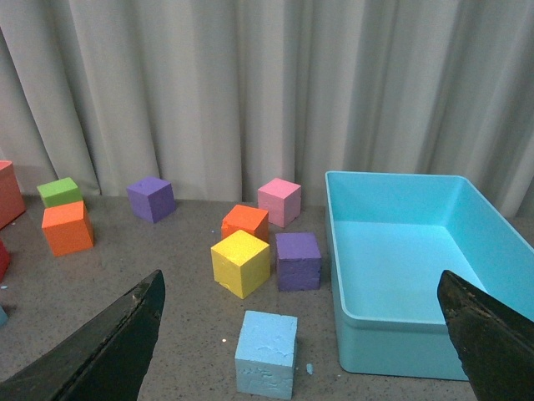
**Question:** With x counting up from the image's left edge, would assigning the orange cube at x=68, y=227's x to the pink cube at x=279, y=196 by mistake give an x that is too small or too large? Answer in JSON.
**Answer:** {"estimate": "too small"}

**Question:** Is the orange cube at x=68, y=227 closer to the left or right edge of the photo? Answer in JSON.
**Answer:** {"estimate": "left"}

**Question:** If this photo were cut into a left photo and a right photo, which one, left or right, would the teal bin at x=399, y=229 mostly be missing from? Answer in JSON.
**Answer:** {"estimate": "left"}

